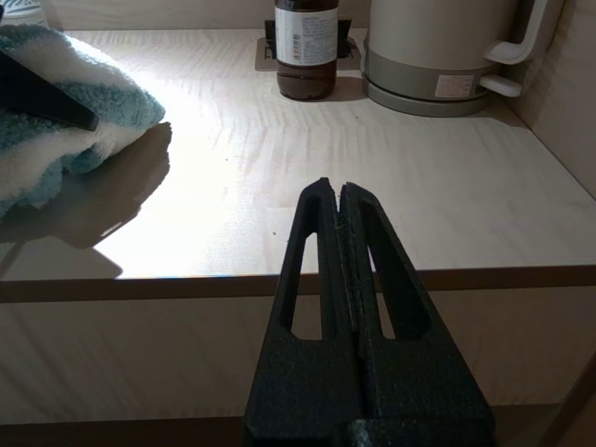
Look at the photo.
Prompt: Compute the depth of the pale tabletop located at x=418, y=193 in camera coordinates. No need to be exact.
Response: Roughly 356 millimeters from the viewpoint.

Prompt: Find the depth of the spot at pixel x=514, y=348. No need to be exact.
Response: I'd say 344 millimeters.

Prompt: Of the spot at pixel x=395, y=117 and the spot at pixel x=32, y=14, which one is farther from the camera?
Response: The spot at pixel x=32, y=14 sits farther back.

